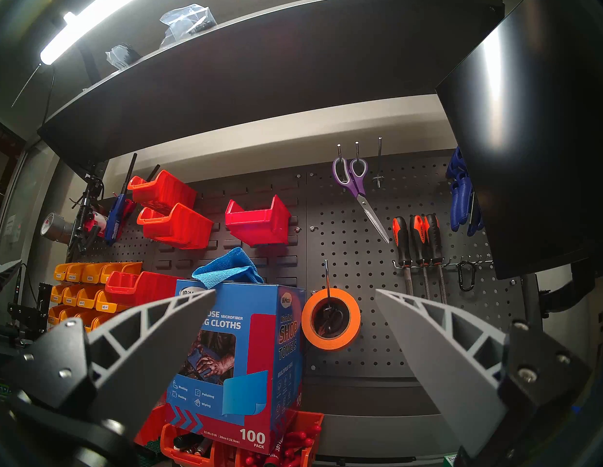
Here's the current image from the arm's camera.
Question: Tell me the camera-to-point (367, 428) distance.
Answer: ~0.380 m

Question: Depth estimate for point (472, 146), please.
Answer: ~0.332 m

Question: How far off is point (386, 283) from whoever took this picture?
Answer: ~0.489 m

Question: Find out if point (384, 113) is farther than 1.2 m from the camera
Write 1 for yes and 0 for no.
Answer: 0

